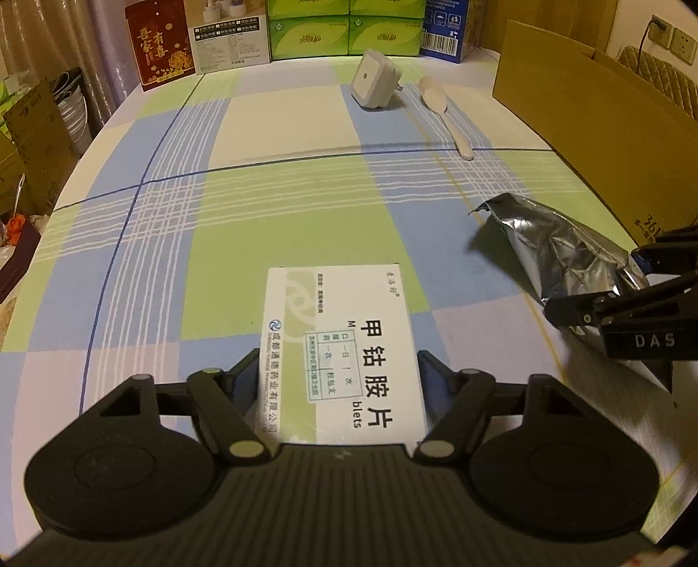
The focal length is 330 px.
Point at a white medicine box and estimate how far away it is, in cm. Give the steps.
Position in the image: (349, 314)
Opposite edges: (261, 352), (416, 355)
Apparent span = √((416 − 261)² + (355 − 352)²) = 155 px
Physical span ≈ 6.9 cm
Depth = focal length × physical span / apparent span = 330 × 6.9 / 155 = 14.7 cm
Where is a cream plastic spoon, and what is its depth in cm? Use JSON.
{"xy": [441, 109], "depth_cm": 35.0}
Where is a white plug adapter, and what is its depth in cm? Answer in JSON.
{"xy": [374, 80], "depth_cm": 30.8}
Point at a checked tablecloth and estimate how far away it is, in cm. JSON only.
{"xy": [271, 204], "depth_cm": 24.4}
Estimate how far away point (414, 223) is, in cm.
23.2
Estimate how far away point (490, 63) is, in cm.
51.0
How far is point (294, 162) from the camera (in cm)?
27.7
